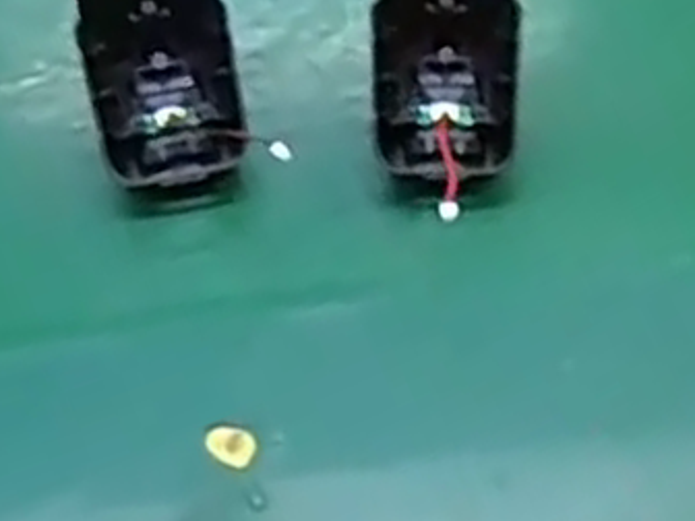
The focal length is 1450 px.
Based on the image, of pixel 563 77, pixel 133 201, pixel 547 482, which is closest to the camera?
pixel 547 482

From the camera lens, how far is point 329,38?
1.544ft

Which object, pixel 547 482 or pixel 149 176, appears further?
pixel 149 176

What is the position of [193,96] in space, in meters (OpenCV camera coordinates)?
(-0.047, -0.051, 0.451)

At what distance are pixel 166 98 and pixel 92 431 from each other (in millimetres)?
114

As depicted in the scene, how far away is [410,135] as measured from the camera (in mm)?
438

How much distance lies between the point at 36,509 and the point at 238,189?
113 mm

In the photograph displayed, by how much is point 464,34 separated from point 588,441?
140 millimetres

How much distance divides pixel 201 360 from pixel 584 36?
602mm

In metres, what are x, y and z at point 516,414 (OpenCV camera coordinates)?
(0.045, 0.041, 0.383)

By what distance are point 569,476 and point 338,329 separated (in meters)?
0.076

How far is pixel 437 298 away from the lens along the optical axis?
40.5 cm

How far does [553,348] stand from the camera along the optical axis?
393mm

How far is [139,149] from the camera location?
0.441 metres

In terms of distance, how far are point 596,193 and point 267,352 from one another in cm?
58.2

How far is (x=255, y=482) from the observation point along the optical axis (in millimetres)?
376

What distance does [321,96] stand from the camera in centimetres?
45.9

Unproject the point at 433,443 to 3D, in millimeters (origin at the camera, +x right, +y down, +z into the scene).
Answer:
(23, 48, 381)

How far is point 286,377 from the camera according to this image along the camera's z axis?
392 mm

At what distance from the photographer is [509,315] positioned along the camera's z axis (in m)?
0.401

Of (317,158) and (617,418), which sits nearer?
(617,418)

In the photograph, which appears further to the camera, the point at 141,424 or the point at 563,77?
the point at 563,77

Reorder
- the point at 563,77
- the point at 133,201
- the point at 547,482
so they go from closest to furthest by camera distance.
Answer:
the point at 547,482, the point at 133,201, the point at 563,77
